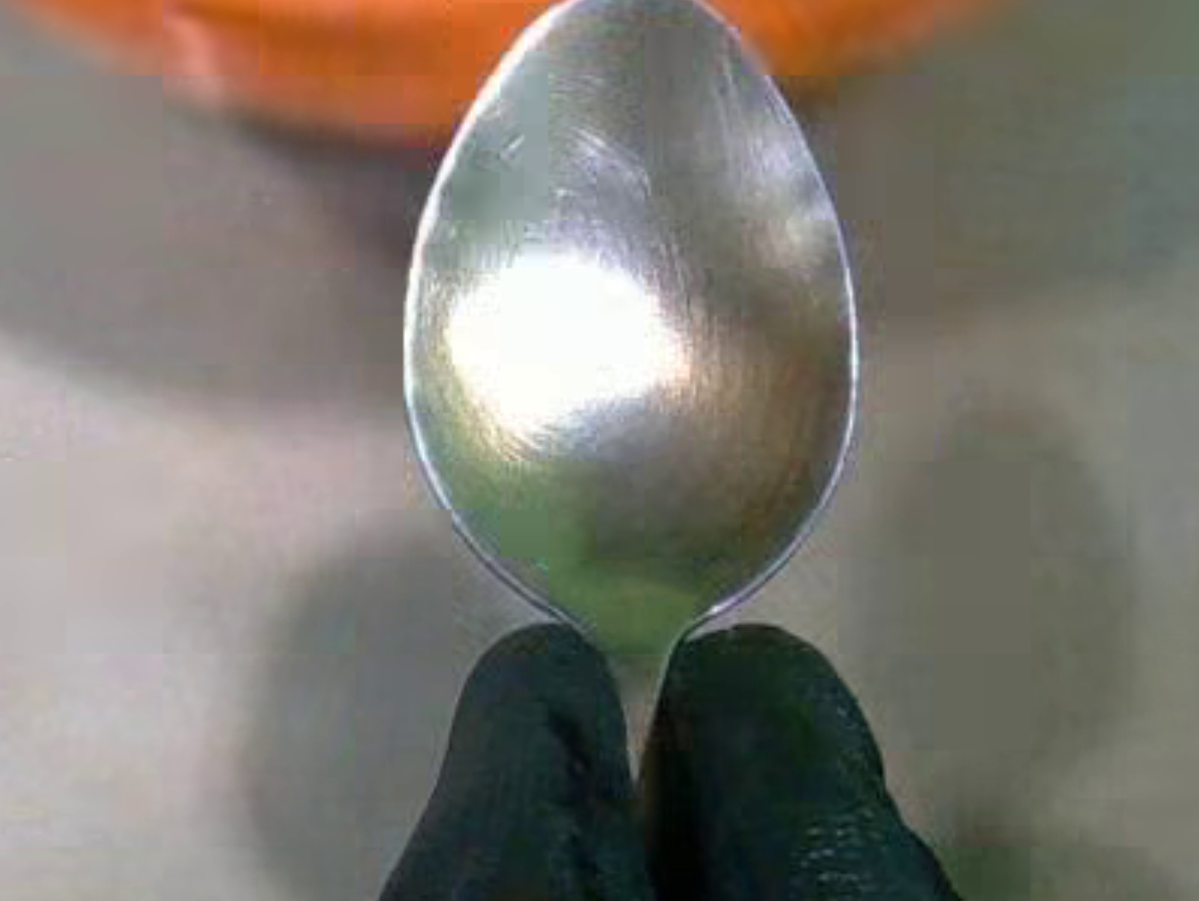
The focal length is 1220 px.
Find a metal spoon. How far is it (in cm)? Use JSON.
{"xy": [631, 305], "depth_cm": 10.9}
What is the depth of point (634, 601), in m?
0.11
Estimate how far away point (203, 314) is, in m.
0.21
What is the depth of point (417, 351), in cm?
11.0
